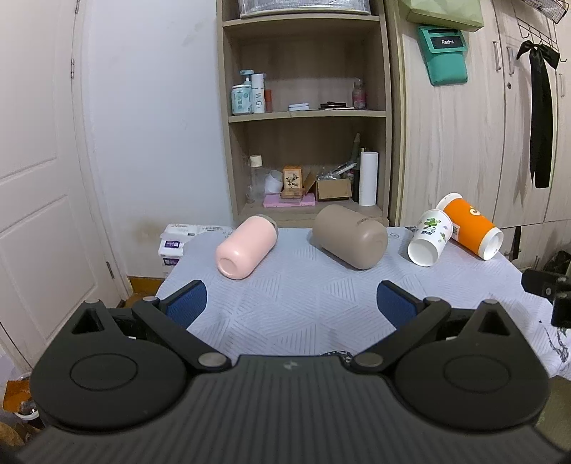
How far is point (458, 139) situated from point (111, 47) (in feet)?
5.029

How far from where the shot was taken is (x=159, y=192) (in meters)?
1.189

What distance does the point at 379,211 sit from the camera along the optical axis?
82.9 cm

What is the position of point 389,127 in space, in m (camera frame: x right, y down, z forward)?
(0.297, -0.273, 0.710)

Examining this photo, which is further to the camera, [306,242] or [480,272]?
[306,242]

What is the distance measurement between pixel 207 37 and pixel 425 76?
0.882 m

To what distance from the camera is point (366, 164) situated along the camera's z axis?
816 millimetres

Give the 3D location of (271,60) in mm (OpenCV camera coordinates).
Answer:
(-65, -612, 885)

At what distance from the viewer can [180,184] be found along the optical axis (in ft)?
3.840

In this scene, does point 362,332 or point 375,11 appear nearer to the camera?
point 362,332

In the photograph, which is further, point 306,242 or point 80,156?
point 80,156

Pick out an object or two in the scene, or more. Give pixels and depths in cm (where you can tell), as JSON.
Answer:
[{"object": "pale blue cloth", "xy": [303, 303], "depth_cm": 32.5}, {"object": "orange cup", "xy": [470, 230], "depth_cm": 39.0}, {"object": "tissue pack", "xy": [175, 243], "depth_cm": 95.1}, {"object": "white door", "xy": [39, 178]}, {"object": "pink cup", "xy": [246, 247], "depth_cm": 37.3}, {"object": "taupe cup", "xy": [350, 236], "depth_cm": 36.9}]

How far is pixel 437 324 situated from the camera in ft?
0.239

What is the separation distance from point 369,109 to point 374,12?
36.8 cm

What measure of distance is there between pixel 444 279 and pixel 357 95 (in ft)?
2.589

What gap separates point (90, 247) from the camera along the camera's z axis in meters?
1.108

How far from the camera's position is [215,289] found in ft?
1.169

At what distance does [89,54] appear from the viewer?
877mm
